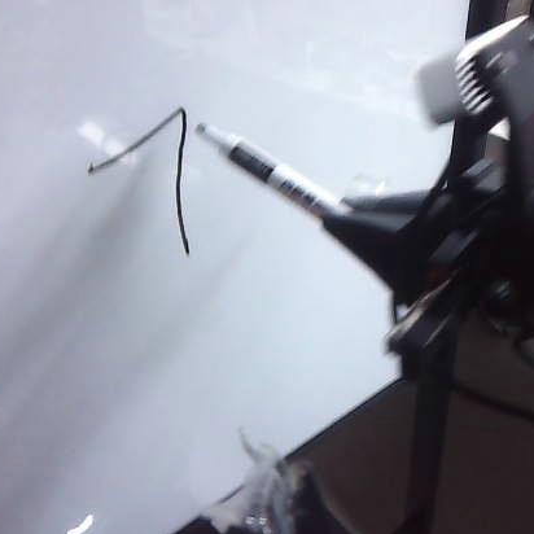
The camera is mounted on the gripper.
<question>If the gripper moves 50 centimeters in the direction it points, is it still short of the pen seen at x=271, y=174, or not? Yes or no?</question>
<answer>No</answer>
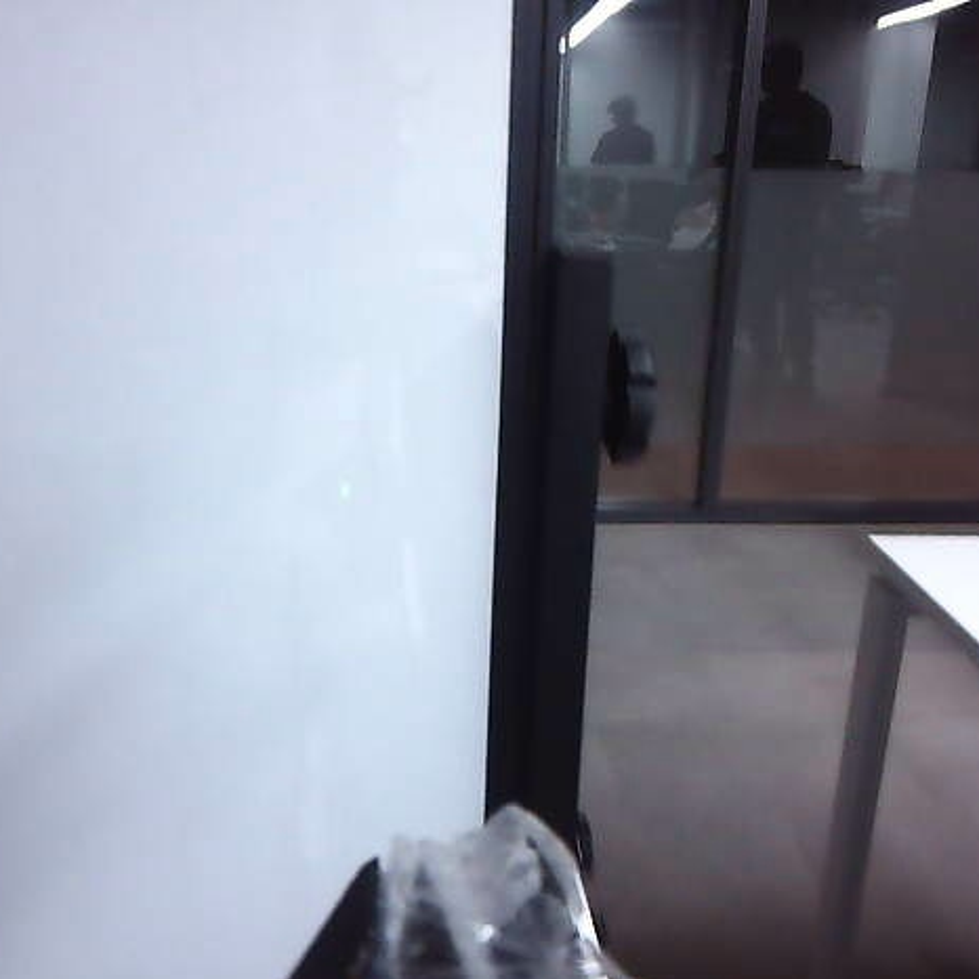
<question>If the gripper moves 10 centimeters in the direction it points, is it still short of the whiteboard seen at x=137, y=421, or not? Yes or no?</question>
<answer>Yes</answer>
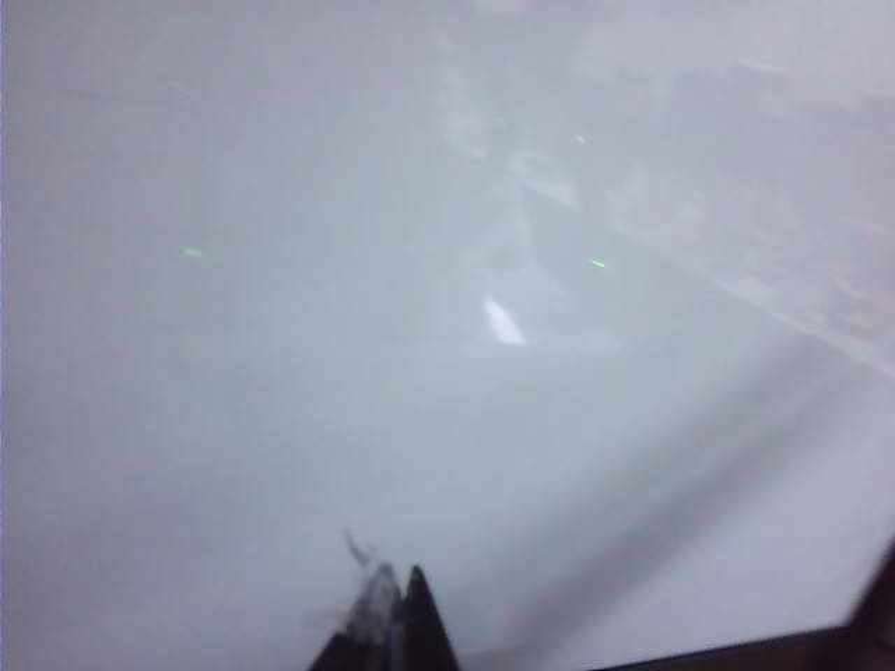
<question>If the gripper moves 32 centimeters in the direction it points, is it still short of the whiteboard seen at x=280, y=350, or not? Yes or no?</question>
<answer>No</answer>
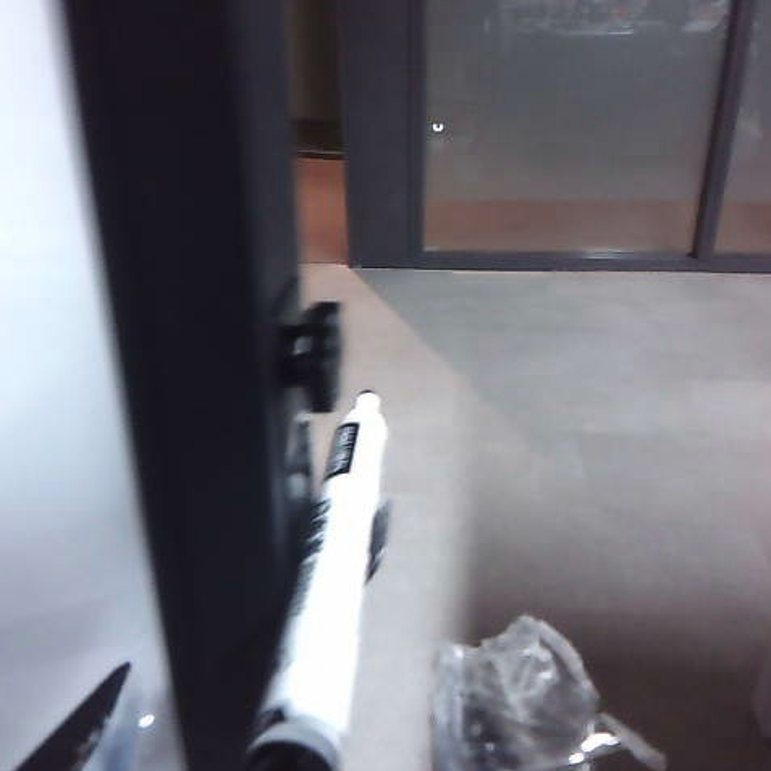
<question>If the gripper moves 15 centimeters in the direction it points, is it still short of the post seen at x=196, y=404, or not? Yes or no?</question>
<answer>No</answer>
